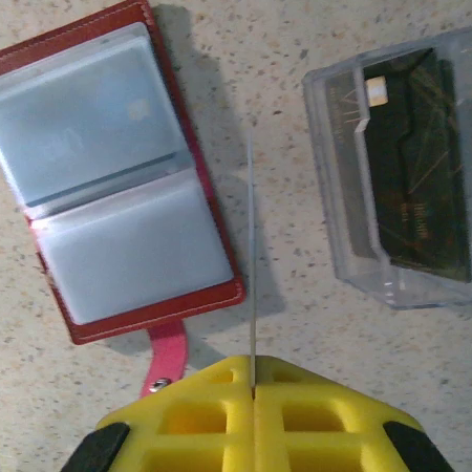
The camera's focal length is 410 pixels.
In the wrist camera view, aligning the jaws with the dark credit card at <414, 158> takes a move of 0.064 m to the right and 0.024 m up.
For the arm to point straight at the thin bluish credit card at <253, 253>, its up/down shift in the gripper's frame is 0.037 m down.
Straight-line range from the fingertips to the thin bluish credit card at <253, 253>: 0.125 m.
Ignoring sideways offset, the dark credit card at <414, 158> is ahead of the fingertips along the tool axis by 0.089 m.
